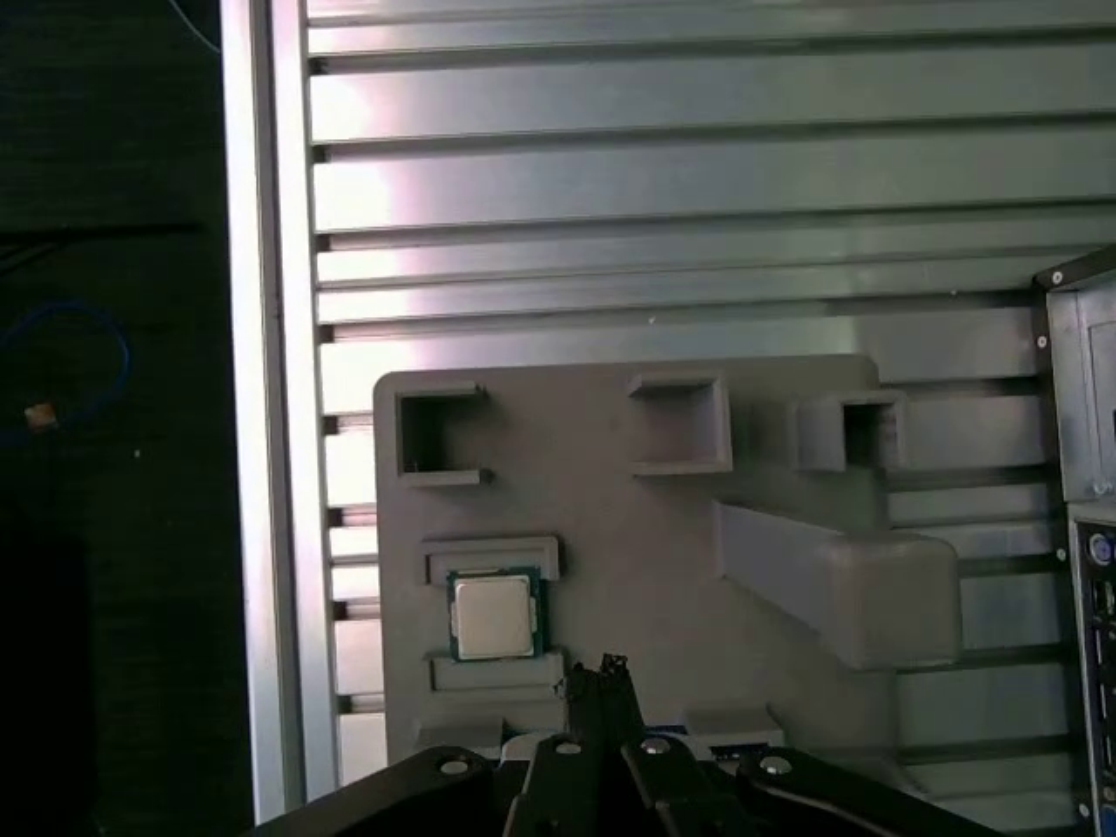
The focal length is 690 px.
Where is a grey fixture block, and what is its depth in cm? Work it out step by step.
Position in the image: (877, 593)
Endpoints: (826, 645), (845, 533)
Apparent size = sqrt((845 - 826)^2 + (645 - 533)^2) = 114 px
True size ≈ 2.7 cm
Distance from the camera = focal length * true size / apparent size = 690 * 2.7 / 114 = 16.3 cm
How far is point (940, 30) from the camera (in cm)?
31.2
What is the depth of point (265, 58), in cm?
30.5
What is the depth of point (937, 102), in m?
0.311
